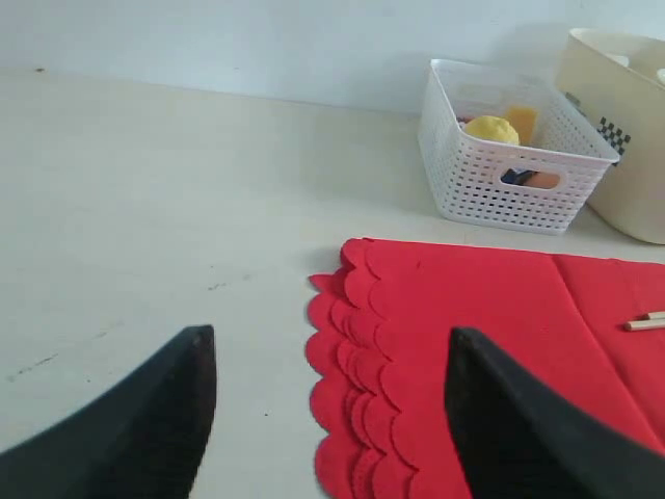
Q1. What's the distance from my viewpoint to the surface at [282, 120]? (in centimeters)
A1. Estimated at 61.4 centimeters.

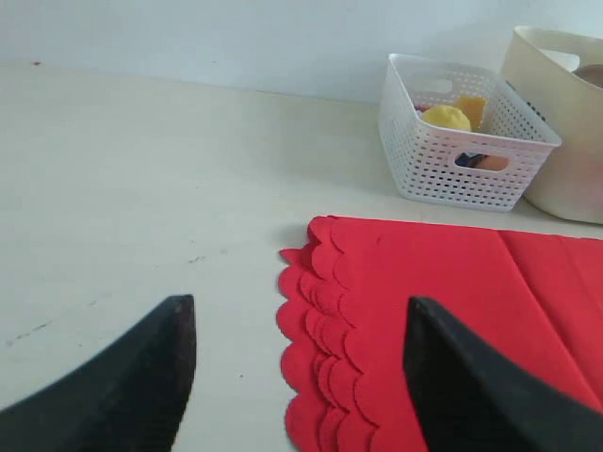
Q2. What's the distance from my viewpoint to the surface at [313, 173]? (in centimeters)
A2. Estimated at 50.7 centimeters.

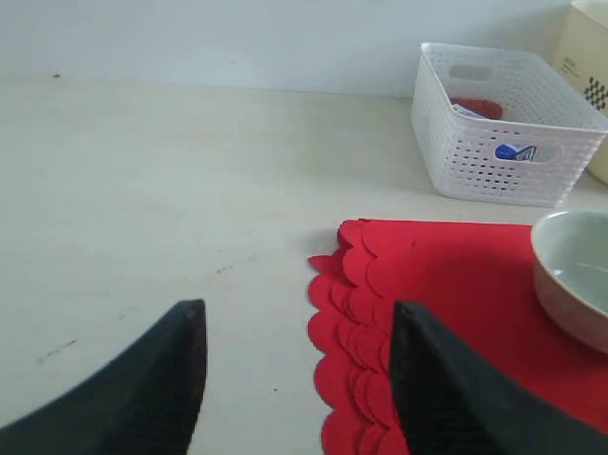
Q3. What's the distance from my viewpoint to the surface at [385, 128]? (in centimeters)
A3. Estimated at 59.7 centimeters.

